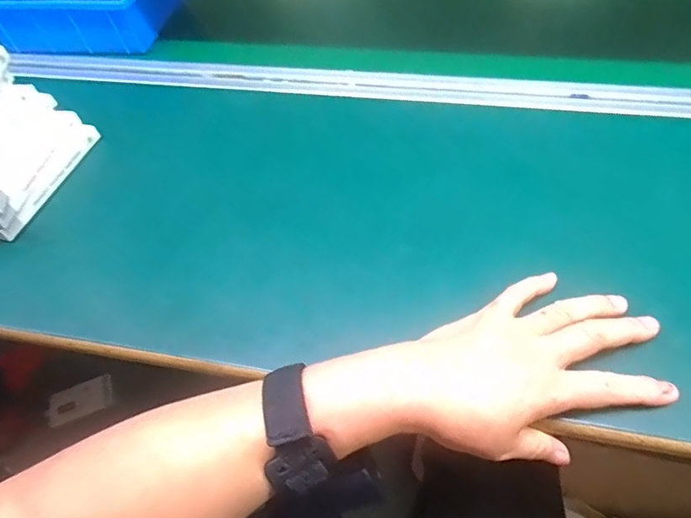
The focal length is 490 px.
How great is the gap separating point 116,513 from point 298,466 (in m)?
0.09

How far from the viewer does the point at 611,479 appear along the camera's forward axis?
0.83 metres

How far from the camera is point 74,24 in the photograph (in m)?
0.58

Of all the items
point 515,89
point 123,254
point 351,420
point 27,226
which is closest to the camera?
point 351,420

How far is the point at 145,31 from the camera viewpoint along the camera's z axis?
0.60 metres

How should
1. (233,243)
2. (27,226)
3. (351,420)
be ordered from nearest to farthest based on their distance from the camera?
1. (351,420)
2. (27,226)
3. (233,243)

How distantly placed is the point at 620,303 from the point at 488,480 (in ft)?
0.76

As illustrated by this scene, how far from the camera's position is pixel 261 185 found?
0.57 m

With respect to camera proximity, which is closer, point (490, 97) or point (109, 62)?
point (490, 97)

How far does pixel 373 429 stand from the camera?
0.862 feet

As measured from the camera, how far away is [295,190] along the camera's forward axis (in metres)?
0.58

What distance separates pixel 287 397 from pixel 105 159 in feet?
1.17

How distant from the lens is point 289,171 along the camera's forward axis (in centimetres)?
56.7

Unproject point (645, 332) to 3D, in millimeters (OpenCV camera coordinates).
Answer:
(192, 47, 302)

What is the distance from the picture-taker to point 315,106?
0.52 m

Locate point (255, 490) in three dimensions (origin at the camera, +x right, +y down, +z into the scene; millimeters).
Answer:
(-47, 124, 265)

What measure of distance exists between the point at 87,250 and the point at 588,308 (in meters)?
0.47

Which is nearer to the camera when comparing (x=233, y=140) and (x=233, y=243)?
(x=233, y=140)

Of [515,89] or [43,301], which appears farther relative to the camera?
[43,301]

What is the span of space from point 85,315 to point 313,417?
1.354 ft

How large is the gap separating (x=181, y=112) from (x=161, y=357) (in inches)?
11.02

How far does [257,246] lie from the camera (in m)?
0.61

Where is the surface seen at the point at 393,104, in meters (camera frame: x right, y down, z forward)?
(0.052, -0.162, 0.514)
